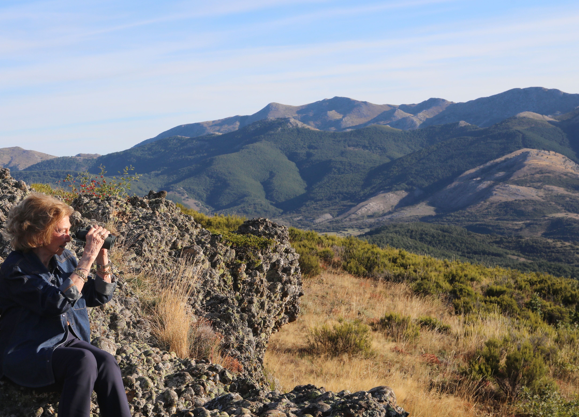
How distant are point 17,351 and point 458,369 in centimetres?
531

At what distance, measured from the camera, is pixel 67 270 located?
292 cm

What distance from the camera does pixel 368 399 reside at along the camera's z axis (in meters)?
2.45

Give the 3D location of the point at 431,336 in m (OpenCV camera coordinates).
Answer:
(2.40, 2.17, 7.16)

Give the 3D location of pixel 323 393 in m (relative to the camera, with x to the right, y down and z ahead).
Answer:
(0.21, 1.16, 2.69)

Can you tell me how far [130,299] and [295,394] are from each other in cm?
213

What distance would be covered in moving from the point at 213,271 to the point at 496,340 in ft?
13.9

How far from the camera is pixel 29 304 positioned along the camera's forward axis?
8.34ft

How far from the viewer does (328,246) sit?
13587 mm

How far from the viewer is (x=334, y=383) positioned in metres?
4.85

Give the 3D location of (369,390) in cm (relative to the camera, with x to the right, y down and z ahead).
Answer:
(50, 114, 267)

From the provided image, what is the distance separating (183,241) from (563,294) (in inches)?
453

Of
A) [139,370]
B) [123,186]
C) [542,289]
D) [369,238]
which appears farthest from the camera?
[369,238]

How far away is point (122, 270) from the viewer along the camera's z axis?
4.70m

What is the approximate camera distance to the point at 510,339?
686 cm

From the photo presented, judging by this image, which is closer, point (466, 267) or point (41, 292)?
point (41, 292)

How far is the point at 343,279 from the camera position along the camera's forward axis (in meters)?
10.8

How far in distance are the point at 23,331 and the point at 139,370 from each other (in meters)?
0.81

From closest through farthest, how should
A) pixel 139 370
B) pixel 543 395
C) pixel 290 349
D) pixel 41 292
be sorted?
pixel 41 292 < pixel 139 370 < pixel 543 395 < pixel 290 349

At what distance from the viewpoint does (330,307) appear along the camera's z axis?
8372mm

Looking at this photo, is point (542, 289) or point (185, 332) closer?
point (185, 332)

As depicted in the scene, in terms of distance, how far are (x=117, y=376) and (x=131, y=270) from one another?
2364 mm
